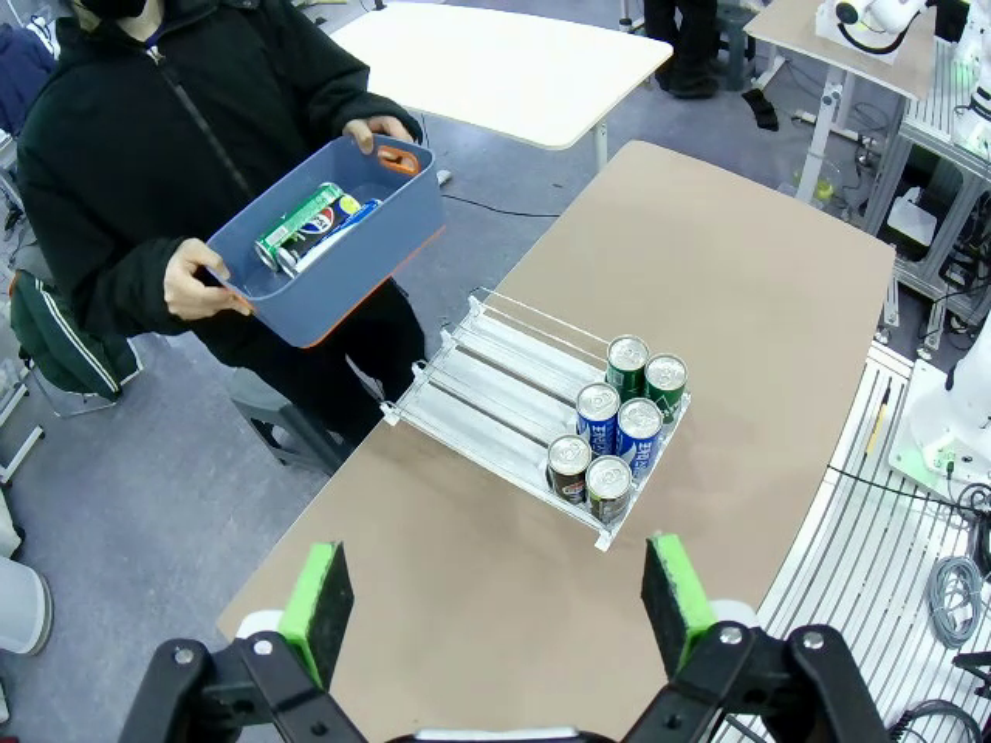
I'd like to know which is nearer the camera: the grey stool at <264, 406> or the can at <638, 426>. The can
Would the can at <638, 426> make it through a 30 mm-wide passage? No
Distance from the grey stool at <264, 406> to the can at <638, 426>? Approx. 1182 mm
